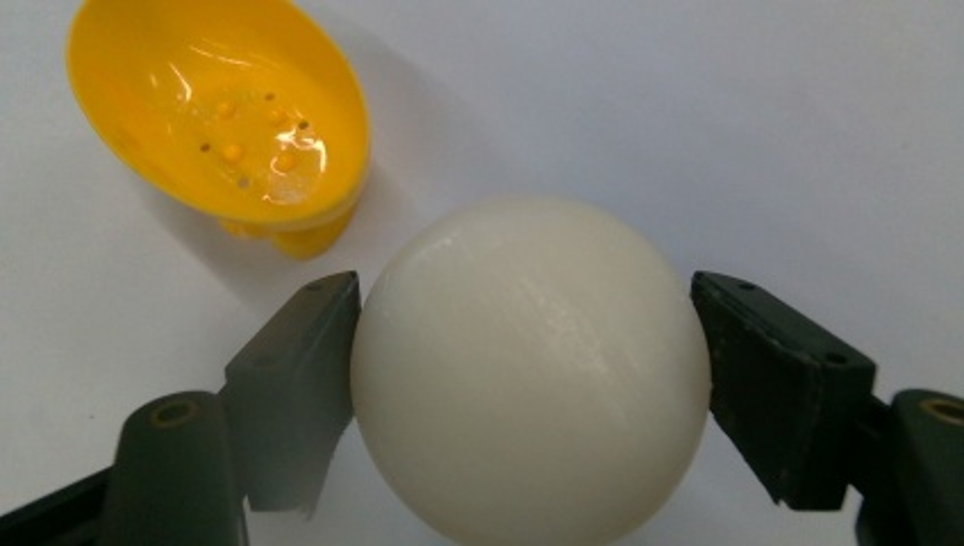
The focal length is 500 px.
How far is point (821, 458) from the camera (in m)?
0.068
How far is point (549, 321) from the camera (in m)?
0.078
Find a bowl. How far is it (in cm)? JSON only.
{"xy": [221, 108], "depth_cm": 19.3}
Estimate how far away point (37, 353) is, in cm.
19.3
